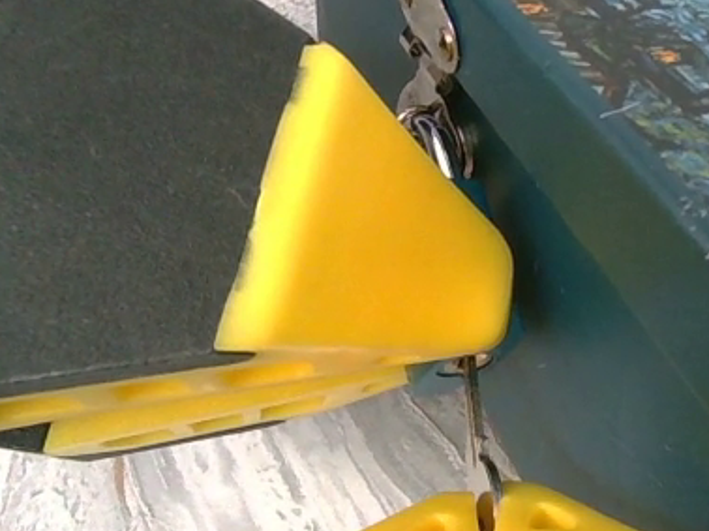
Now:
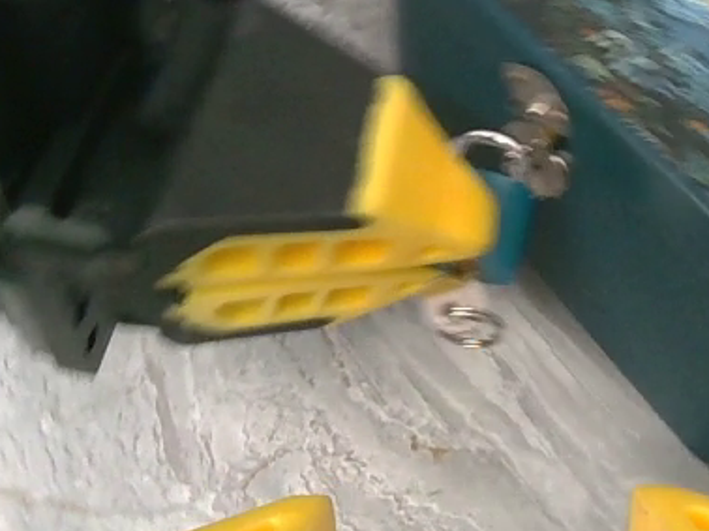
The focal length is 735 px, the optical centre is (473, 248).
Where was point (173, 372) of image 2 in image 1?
out of view
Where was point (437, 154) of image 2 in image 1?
moved
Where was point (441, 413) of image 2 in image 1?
out of view
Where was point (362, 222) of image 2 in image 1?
moved
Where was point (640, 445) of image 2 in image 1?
out of view
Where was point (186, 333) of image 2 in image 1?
moved
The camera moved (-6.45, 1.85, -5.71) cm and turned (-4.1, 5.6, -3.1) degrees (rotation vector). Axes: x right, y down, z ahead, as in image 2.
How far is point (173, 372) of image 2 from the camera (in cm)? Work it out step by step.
Same point in image 1: out of view, so can't triangulate
Depth by eye ≈ 24.1 cm
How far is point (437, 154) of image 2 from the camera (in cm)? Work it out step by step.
Same point in image 1: it moved, so can't triangulate
Depth by eye ≈ 15.4 cm
